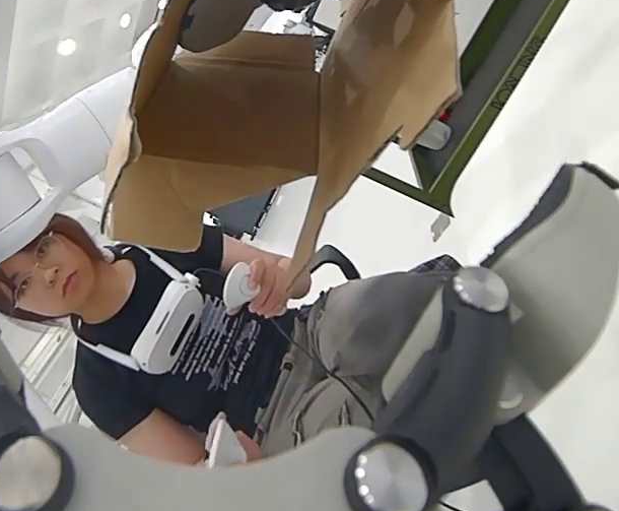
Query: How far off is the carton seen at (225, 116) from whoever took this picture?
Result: 20.2 centimeters from the camera.
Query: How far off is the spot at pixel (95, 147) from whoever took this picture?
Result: 47.6 centimeters from the camera.
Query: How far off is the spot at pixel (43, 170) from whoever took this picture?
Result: 45.6 centimeters from the camera.
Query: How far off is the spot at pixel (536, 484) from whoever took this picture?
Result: 9.0 centimeters from the camera.
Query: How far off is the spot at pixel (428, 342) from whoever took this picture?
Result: 8.4 centimeters from the camera.
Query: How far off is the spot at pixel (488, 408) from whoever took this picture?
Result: 7.8 centimeters from the camera.
